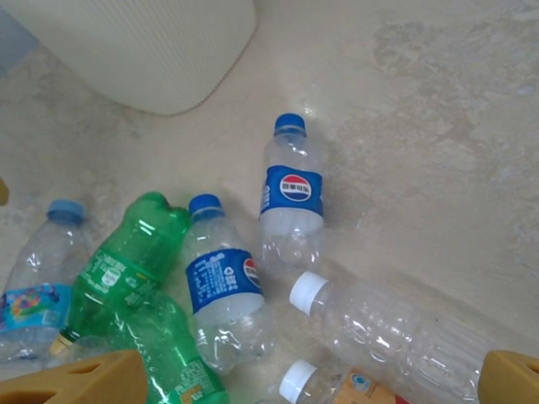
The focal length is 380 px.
(1) Suppose the gripper picks items starting from the bottom of the frame and working up. Which of the blue-labelled bottle at (x=231, y=313) or the Pepsi-labelled bottle at (x=292, y=209) does it pick first?
Solution: The blue-labelled bottle.
(2) In a frame centered on the green bottle at (x=130, y=264) with image x pointing right, is the x coordinate of the Pepsi-labelled bottle at (x=292, y=209) negative or positive?
Solution: Positive.
(3) Would pushing the green bottle at (x=130, y=264) to the left, as seen from the camera, move it toward the Pepsi-labelled bottle at (x=292, y=209)?
Solution: No.
(4) Which gripper side, right or left, should face the blue-labelled bottle at (x=231, y=313) for a sideways push, as the camera sees it?
Solution: Left.
(5) Hand placement for shoving the blue-labelled bottle at (x=231, y=313) away from the gripper: right or left side of it, from the camera's view?
Solution: Right.
